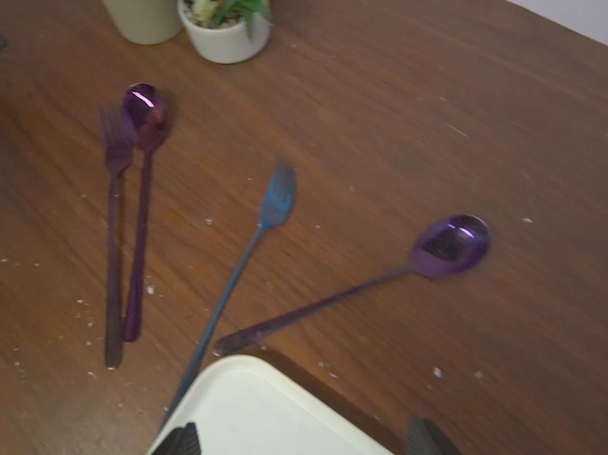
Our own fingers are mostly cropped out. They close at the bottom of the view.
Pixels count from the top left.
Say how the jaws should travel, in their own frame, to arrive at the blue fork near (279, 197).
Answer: left 6 millimetres; up 12 millimetres; forward 193 millimetres
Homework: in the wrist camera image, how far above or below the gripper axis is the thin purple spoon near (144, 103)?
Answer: up 75 millimetres
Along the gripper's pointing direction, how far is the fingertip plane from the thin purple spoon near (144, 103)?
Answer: ~247 millimetres
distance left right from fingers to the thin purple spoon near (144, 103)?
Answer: left 126 millimetres
